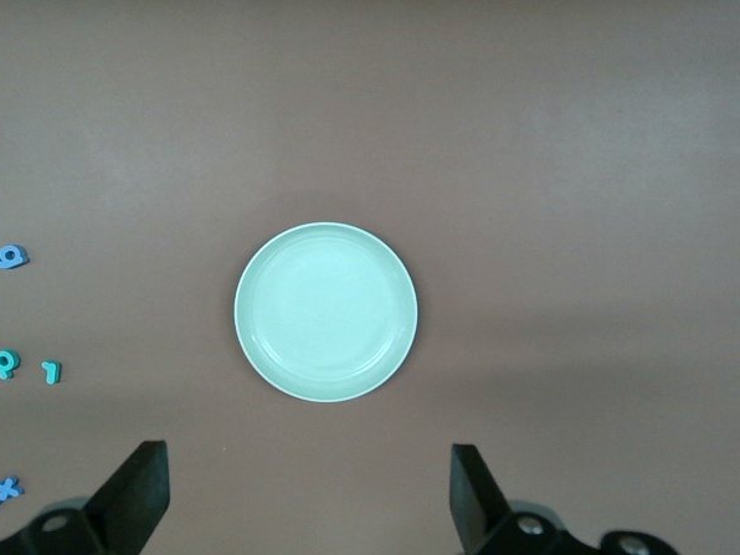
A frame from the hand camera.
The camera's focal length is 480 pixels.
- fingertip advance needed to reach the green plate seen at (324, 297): 0.378 meters
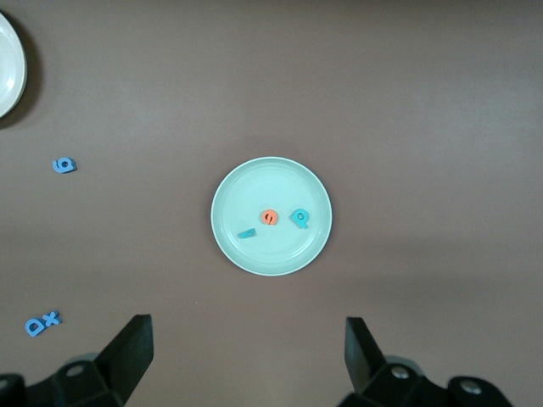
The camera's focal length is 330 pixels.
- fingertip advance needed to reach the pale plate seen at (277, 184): 0.396 meters
